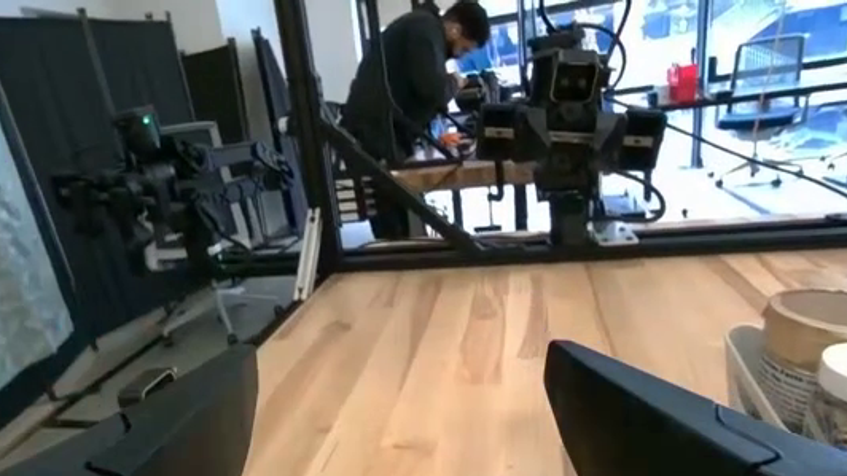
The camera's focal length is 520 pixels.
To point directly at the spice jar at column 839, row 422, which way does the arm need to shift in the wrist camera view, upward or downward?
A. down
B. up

A

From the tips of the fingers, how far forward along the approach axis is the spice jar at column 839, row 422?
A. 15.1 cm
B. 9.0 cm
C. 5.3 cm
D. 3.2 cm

B

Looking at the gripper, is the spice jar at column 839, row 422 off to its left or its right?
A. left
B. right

B

